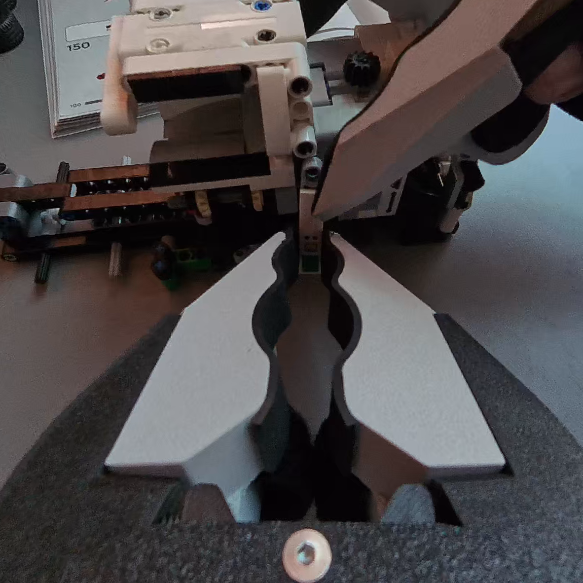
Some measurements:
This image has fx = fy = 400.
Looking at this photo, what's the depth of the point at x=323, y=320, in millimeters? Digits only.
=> 173
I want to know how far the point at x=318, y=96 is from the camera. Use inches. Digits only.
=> 5.3
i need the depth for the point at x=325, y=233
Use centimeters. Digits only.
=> 13.2
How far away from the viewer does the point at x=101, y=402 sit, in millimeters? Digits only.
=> 77
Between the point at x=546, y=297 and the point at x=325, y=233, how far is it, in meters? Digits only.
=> 0.112
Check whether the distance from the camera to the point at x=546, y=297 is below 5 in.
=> no
